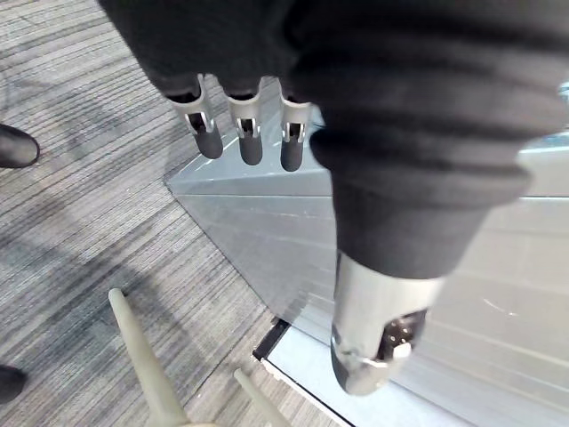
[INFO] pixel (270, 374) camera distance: 74.8 cm.
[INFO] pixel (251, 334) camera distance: 70.9 cm.
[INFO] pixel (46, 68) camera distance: 48.2 cm.
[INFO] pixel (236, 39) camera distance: 6.1 cm.
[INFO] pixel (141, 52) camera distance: 6.9 cm.
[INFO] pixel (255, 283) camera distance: 66.0 cm.
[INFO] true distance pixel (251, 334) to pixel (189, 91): 69.6 cm.
